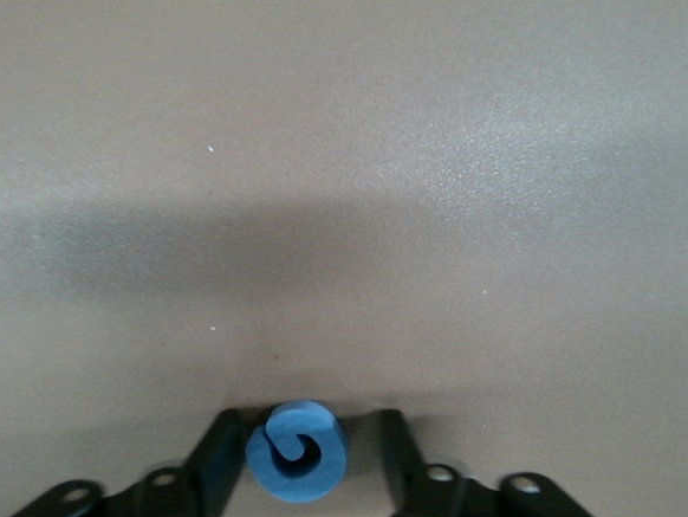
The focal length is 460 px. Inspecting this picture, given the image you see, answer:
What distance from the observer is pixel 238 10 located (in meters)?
0.14

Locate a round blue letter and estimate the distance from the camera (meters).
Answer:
(297, 450), 0.146 meters

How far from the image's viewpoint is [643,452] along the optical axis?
152 millimetres

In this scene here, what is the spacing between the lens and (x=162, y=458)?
0.505 ft

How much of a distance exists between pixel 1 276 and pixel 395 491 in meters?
0.14

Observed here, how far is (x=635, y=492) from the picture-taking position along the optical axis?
153 millimetres

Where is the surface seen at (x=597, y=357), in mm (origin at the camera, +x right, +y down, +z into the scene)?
(83, 33, 149)

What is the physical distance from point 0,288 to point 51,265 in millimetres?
19

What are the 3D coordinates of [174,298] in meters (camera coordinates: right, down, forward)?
(-0.055, 0.013, 0.148)

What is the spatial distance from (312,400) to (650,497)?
0.12 meters

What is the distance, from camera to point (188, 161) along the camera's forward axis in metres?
0.14

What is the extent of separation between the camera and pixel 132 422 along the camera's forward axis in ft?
0.50

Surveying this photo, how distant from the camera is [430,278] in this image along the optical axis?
146 mm

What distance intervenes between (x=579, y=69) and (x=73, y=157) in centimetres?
15.9

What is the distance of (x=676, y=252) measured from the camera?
145mm
